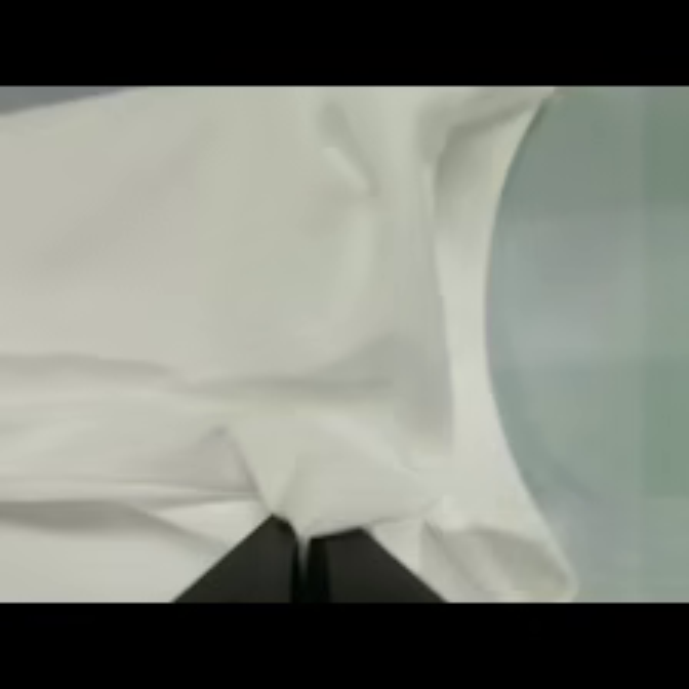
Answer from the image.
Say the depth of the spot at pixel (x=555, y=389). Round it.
~20 centimetres
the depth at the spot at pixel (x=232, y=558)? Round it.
~15 centimetres
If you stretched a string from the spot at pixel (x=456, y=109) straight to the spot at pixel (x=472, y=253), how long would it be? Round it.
~4 centimetres
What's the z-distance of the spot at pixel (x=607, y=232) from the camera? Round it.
~19 centimetres
